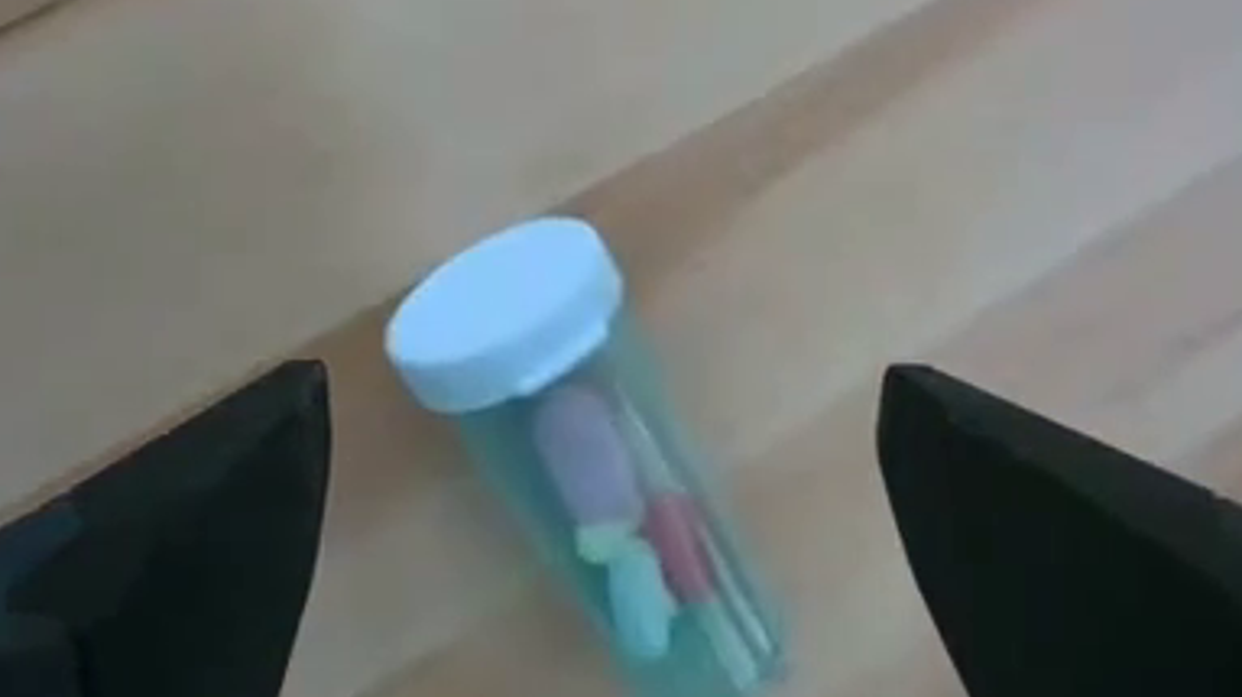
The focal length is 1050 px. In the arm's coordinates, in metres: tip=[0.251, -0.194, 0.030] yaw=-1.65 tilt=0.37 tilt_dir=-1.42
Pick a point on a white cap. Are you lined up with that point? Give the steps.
White cap: pixel (501, 309)
Going straight down, the gripper lands at: (525, 326)
Gap right in the image ≈ -0.009 m
Gap up in the image ≈ 0.009 m
Image right, in the arm's axes = (cos(yaw), sin(yaw)) = (cos(-1.65), sin(-1.65)) = (-0.079, -0.997)
Image up, in the arm's axes = (-sin(yaw), cos(yaw)) = (0.997, -0.079)
Move = gap right × image right + gap up × image up = -0.009 × (-0.079, -0.997) + 0.009 × (0.997, -0.079) = (0.010, 0.008) m
New position = tip + move = (0.251, -0.194) + (0.010, 0.008) = (0.261, -0.186) m
Length of the move = √(0.010² + 0.008²) = 0.013 m
Lined up (within 0.02 m)? 0.013 < 0.02, so yes
